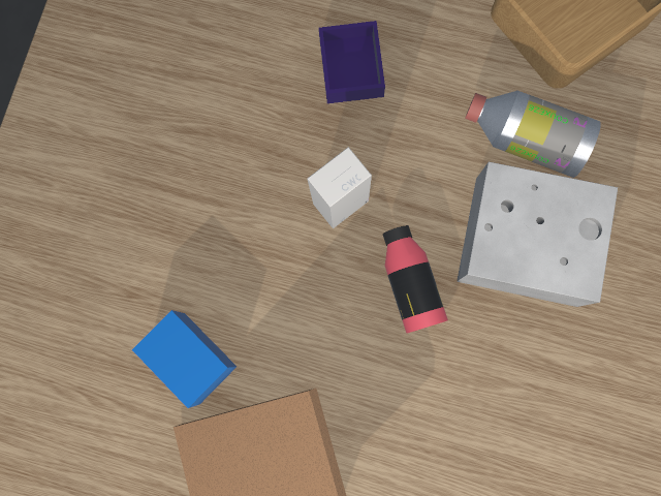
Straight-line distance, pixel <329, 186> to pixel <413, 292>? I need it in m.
Roughly 0.15m.
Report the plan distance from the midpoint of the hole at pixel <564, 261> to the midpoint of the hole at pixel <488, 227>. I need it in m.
Roughly 0.08m.
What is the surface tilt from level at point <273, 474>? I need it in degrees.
Roughly 33°.
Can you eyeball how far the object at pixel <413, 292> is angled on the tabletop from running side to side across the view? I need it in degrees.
Roughly 73°.
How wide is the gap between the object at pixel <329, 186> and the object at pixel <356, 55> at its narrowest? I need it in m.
Roughly 0.09m.
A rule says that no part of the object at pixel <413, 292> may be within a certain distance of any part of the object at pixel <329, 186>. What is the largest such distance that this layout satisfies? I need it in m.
Roughly 0.04m.
